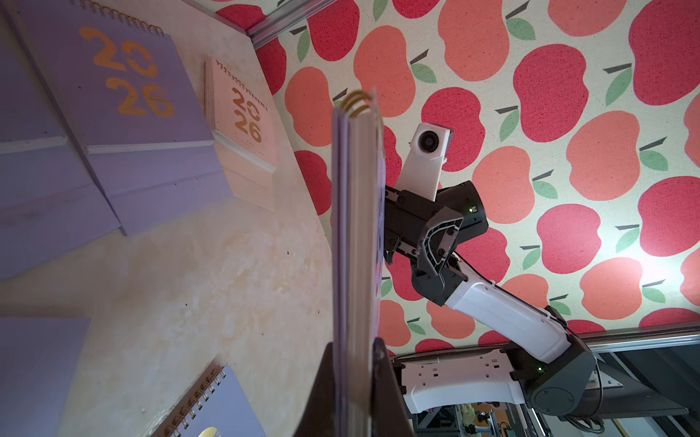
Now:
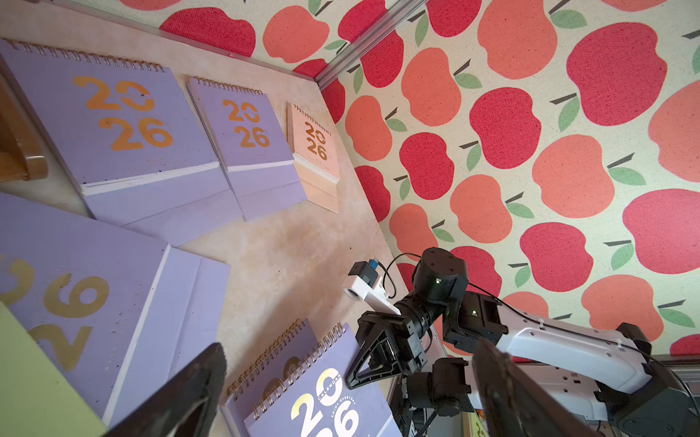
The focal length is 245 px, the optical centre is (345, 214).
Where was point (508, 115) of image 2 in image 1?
[457, 118]
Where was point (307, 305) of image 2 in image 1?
[228, 341]
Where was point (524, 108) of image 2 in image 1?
[472, 113]
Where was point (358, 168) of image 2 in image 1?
[298, 153]
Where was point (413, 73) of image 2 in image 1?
[367, 52]
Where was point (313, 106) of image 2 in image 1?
[244, 68]
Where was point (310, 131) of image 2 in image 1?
[239, 101]
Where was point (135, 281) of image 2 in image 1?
out of view
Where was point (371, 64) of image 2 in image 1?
[320, 29]
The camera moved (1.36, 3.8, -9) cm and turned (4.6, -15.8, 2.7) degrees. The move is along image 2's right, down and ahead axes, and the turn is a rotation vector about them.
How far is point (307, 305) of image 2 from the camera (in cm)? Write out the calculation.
In image 1: (228, 341)
Lens distortion: small
Without the rotation = (228, 341) rotated by (-4.6, 15.8, -2.7) degrees = (306, 359)
Parallax in y = 359 - 305 = 54 px
Pixels from centre = 359 - 214 = 145 px
Depth = (focal length * move down - pixels from centre * move ahead) / parallax = (245 * 3.8 - 145 * (-9)) / 54 = (931 - (-1305)) / 54 = 2236 / 54 = 41.4 cm
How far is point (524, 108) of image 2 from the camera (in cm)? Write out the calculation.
In image 1: (472, 113)
Lens distortion: small, but non-square pixels can throw off triangulation
Depth by eye: about 58.3 cm
